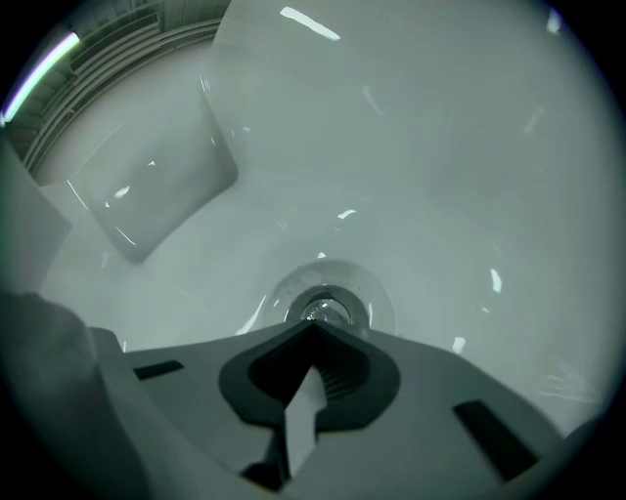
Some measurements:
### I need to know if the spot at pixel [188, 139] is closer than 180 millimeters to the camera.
no

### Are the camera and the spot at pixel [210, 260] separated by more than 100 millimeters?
yes

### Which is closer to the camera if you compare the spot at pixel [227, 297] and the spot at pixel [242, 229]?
spot at pixel [227, 297]

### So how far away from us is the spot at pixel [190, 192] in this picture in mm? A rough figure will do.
330

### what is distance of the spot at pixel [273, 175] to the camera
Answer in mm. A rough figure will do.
290

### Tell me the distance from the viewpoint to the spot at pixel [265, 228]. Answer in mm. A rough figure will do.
268

